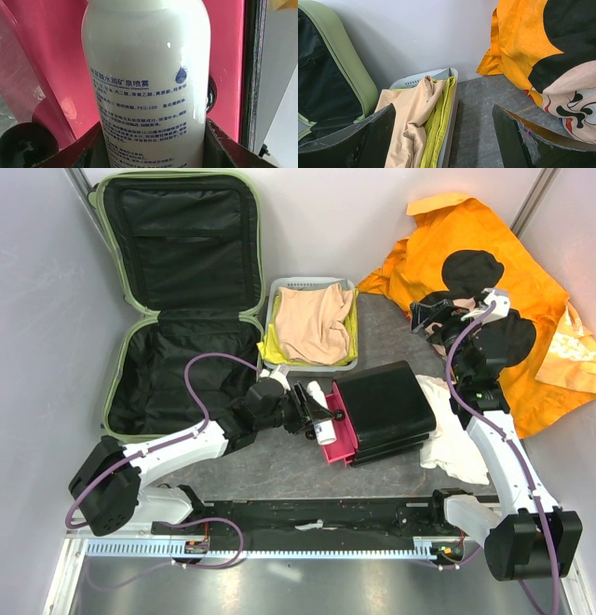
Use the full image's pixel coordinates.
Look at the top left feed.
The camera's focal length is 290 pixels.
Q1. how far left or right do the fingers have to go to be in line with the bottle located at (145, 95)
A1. 0.3 centimetres left.

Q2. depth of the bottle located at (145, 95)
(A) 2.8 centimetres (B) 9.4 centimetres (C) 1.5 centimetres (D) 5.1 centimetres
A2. B

